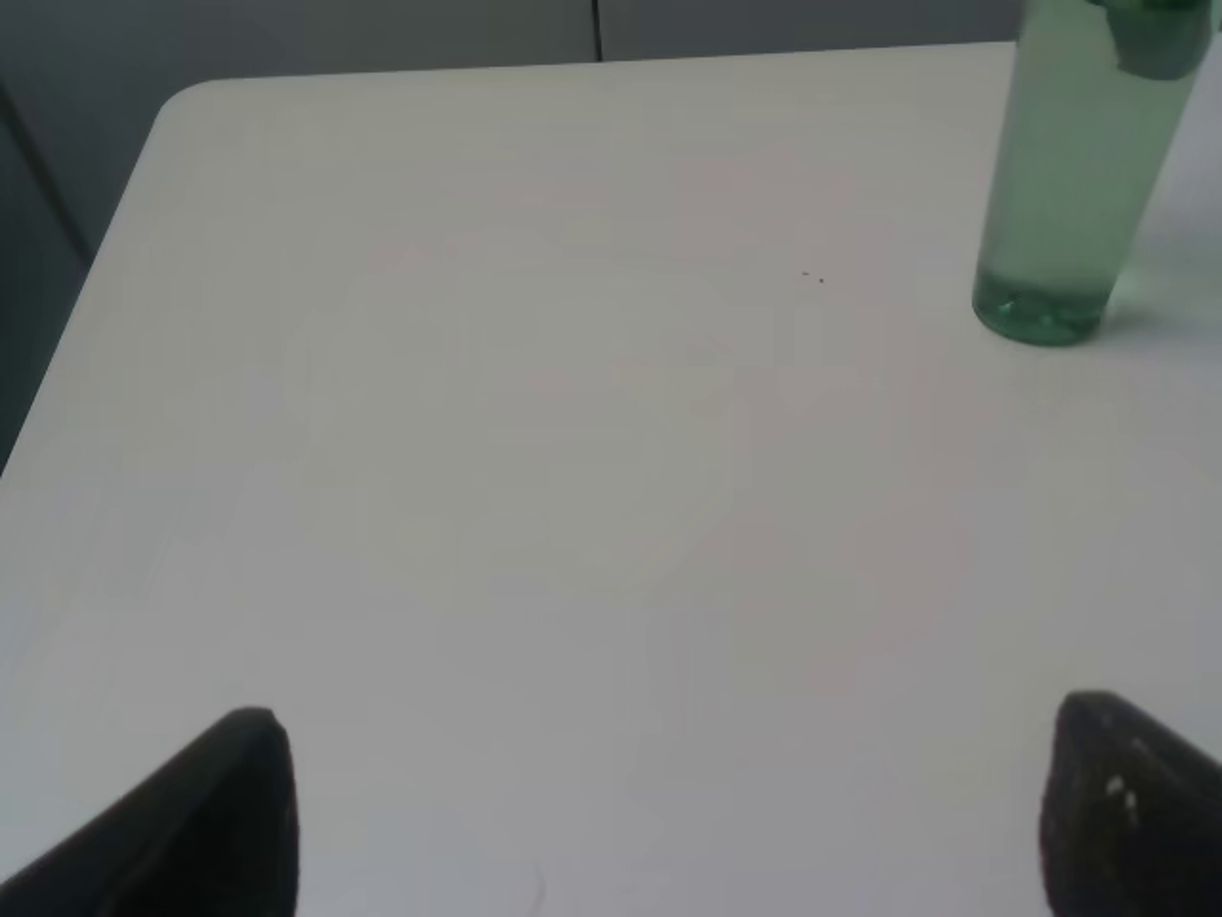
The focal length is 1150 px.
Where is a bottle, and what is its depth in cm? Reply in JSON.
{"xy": [1104, 67], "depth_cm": 39.8}
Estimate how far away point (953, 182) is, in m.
0.563
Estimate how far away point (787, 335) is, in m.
0.501
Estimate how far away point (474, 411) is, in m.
0.479
